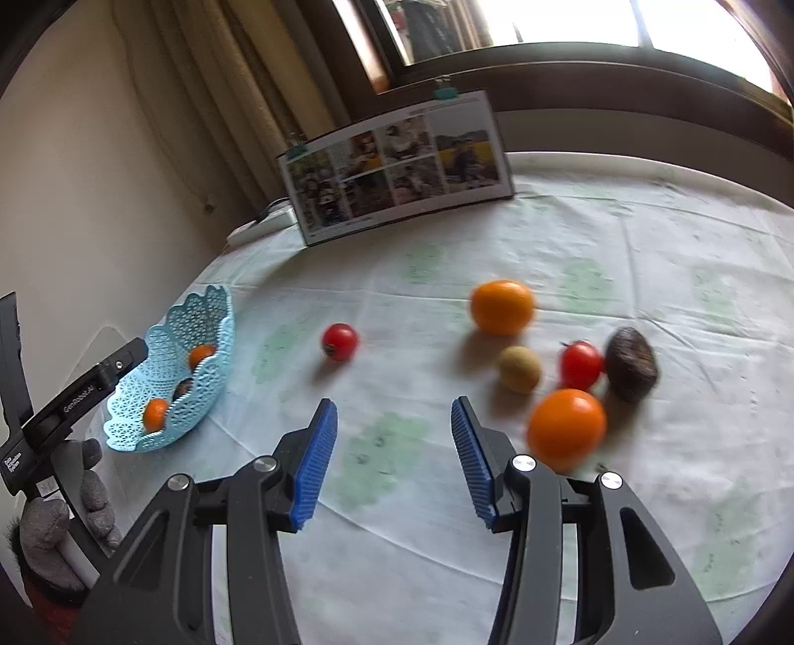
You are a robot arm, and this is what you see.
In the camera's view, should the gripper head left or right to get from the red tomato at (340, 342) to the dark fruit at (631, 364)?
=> right
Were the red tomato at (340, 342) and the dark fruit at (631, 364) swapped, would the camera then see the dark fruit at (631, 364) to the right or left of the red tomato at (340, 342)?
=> left
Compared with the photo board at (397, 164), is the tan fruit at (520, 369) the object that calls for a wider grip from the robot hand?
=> no
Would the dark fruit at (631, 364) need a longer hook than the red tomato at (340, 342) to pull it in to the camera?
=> no
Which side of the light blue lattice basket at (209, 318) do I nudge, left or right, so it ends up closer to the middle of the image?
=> left
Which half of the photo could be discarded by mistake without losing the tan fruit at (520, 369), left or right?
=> left
